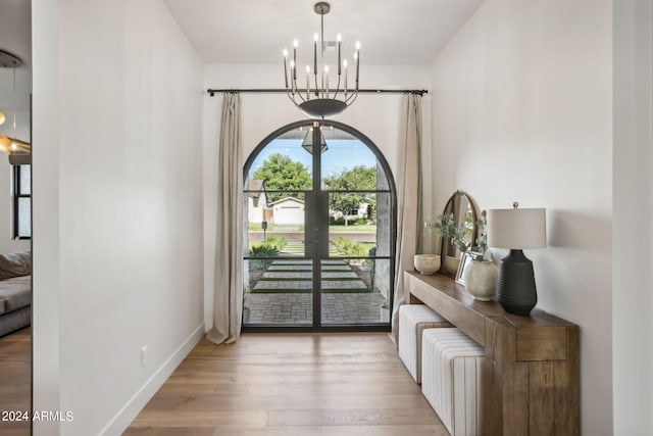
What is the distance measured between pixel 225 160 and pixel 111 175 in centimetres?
174

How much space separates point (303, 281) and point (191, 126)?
6.76 ft

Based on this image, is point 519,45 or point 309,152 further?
point 309,152

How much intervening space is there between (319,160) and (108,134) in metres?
2.31

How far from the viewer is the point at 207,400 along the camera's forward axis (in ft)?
8.13

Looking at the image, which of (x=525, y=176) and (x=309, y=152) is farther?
(x=309, y=152)

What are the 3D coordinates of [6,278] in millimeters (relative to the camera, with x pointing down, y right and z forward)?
(244, -1297, 1385)

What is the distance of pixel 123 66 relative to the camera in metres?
2.14

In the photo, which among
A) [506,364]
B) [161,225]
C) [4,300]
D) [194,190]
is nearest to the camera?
[4,300]

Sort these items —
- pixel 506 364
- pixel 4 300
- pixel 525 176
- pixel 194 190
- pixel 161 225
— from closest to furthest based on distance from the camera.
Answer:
1. pixel 4 300
2. pixel 506 364
3. pixel 525 176
4. pixel 161 225
5. pixel 194 190

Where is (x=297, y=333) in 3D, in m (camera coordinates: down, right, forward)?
(1.32, -0.33, 3.90)

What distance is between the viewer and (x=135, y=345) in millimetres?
2287

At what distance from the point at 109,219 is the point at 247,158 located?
207 cm

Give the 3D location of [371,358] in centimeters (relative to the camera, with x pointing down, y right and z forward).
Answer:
(132, 43, 320)

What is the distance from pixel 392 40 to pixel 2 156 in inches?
125

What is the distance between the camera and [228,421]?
224 centimetres

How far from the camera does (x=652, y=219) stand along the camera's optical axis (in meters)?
1.52

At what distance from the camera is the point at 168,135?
2857 millimetres

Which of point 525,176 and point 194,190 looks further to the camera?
point 194,190

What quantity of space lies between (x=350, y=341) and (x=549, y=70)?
9.60 ft

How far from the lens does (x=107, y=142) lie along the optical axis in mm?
1959

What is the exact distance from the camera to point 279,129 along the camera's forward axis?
3906 millimetres

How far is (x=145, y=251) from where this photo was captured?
242 centimetres
